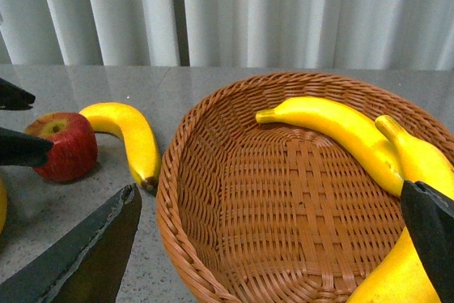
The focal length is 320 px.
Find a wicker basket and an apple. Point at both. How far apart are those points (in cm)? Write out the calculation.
Wicker basket: pixel (218, 162), depth ~ 33.8 cm
Apple: pixel (65, 147), depth ~ 31.4 cm
Difference in the image plane ~ 15.0 cm
Depth difference = 33.8 - 31.4 = 2.4 cm
Total distance = sqrt(difference in the image plane**2 + depth difference**2) = sqrt(15.0**2 + 2.4**2) = 15.2 cm
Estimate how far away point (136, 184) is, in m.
0.333
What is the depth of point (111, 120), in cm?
38.7
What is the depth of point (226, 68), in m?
0.630
